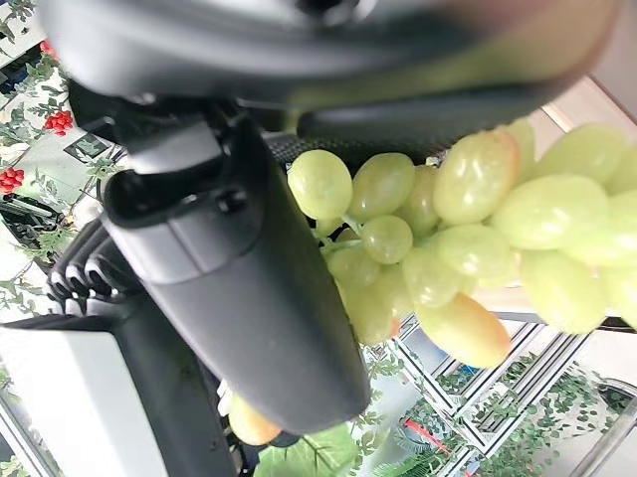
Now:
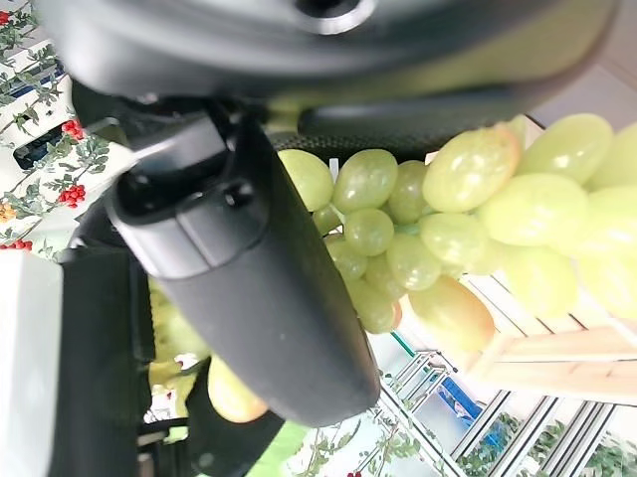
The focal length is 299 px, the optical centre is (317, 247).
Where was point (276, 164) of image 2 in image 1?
on the gripper
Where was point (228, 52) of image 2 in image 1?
on the gripper
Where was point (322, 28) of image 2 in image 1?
moved
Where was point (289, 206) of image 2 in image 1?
on the gripper
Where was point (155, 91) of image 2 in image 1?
on the gripper
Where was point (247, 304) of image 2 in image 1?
moved
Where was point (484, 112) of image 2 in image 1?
on the gripper
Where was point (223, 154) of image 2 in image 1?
on the gripper
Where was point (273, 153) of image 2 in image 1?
on the gripper
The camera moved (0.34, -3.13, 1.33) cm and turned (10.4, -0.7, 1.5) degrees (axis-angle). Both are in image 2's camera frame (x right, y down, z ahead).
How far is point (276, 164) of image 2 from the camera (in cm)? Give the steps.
Match in image 1: it moves with the camera, so can't triangulate
Depth ≈ 6.9 cm
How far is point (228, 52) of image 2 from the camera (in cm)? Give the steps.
Match in image 1: it moves with the camera, so can't triangulate
Depth ≈ 4.8 cm
